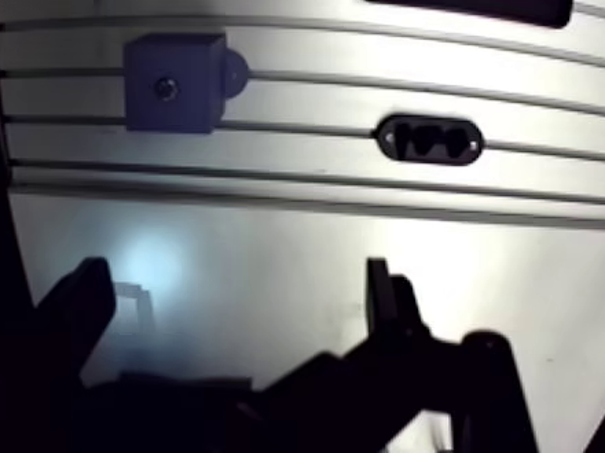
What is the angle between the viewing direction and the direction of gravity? ~25 degrees.
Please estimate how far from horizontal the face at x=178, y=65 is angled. ~2 degrees.
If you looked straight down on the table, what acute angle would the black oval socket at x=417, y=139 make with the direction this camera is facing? ~88 degrees.
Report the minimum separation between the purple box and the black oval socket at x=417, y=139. ~13 cm.
